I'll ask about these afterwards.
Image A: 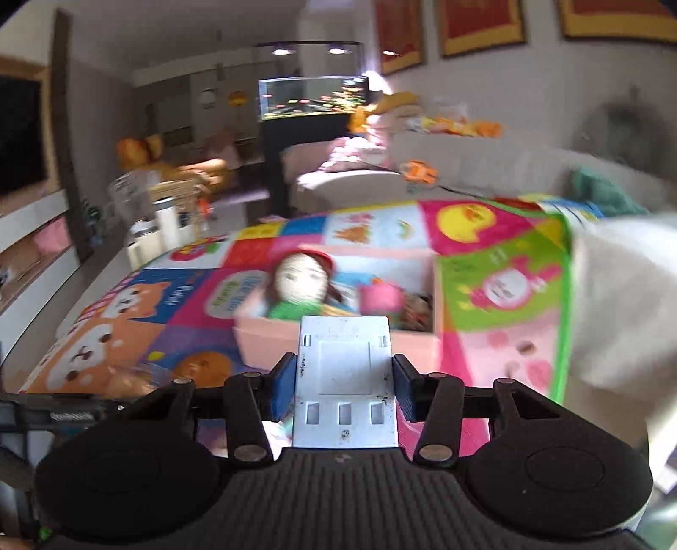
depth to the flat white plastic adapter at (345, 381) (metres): 0.12
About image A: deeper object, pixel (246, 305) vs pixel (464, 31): pixel (464, 31)
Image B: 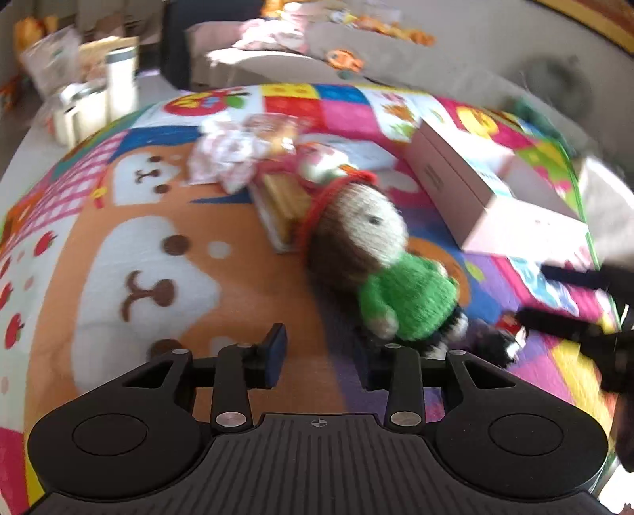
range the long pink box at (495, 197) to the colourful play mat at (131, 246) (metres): 0.29
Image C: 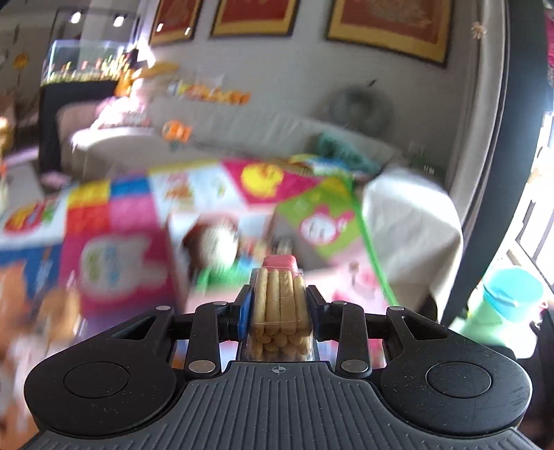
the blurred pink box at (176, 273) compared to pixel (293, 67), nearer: blurred pink box at (176, 273)
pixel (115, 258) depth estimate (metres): 0.34
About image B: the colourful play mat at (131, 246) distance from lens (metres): 0.18
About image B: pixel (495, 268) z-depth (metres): 0.26
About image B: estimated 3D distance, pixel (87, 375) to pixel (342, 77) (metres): 1.46
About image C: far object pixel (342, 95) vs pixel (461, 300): pixel (342, 95)
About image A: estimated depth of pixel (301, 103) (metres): 2.33
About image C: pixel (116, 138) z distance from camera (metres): 1.28
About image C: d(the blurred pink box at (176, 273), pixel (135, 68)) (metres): 2.58
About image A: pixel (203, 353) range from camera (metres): 0.35
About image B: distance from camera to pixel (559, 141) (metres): 0.68
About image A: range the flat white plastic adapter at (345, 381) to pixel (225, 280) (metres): 0.45
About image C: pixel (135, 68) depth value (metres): 1.86
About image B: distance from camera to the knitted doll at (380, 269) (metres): 0.16
